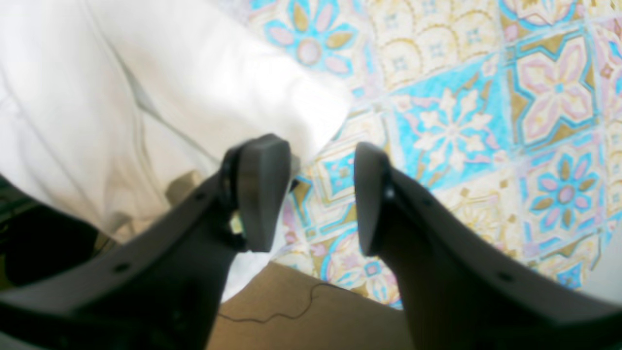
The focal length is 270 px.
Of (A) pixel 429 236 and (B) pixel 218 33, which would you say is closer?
(A) pixel 429 236

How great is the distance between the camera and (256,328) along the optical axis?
0.752 feet

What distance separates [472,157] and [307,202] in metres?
0.136

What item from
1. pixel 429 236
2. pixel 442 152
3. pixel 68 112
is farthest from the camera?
pixel 442 152

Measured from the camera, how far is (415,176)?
0.211 m

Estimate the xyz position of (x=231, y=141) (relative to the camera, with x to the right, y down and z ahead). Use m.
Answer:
(-0.051, -0.022, 0.170)

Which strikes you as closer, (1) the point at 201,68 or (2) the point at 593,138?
(1) the point at 201,68

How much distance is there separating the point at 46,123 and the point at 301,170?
15.6 cm

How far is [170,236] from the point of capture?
0.221ft

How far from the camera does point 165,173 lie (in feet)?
0.547

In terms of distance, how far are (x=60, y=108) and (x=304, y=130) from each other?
5.89 inches

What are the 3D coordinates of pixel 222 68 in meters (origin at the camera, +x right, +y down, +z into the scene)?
(-0.059, -0.070, 0.176)

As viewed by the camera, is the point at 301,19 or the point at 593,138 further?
the point at 593,138

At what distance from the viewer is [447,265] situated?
6.2 cm

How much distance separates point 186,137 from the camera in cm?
16.7

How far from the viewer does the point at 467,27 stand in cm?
18.8

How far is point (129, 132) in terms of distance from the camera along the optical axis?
0.525 feet

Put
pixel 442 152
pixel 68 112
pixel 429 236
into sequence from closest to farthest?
pixel 429 236 → pixel 68 112 → pixel 442 152

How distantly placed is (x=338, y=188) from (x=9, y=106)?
208mm

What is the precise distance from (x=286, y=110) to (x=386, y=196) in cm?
11.5

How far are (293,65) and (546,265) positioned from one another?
28.6cm

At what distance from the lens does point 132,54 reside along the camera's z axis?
0.172 metres

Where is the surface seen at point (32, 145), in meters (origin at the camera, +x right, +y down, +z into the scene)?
(-0.164, -0.018, 0.153)
